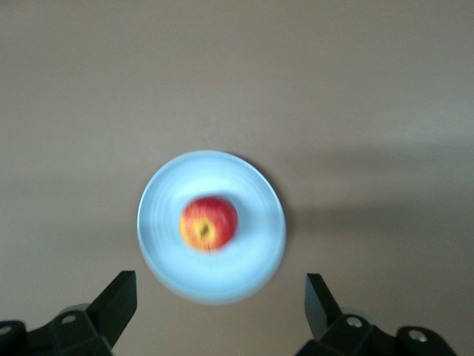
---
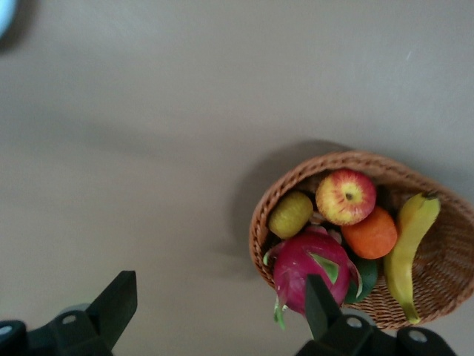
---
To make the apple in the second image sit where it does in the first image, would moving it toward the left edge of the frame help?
yes
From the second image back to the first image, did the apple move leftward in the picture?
yes
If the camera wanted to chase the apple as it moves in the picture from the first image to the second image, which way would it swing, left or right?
right
